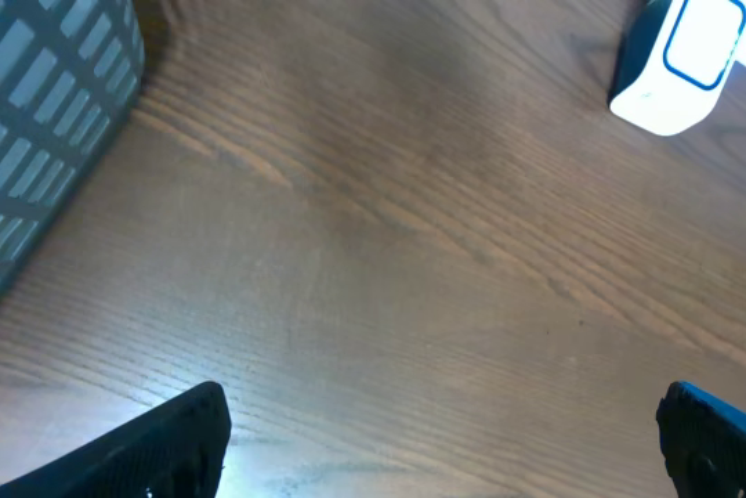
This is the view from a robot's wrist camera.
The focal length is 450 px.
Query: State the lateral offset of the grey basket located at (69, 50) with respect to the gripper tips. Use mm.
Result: Roughly 167 mm left for the grey basket located at (69, 50).
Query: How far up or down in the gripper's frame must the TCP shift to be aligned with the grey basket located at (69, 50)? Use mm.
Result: The up/down move of the end effector in its own frame that lines it up with the grey basket located at (69, 50) is 65 mm up.
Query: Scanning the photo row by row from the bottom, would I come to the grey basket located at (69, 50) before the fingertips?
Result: No.
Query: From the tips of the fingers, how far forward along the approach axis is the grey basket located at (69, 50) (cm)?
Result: 14.9 cm along the approach axis.
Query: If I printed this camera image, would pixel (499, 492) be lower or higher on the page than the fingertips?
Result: Pixel (499, 492) is lower in the camera image.
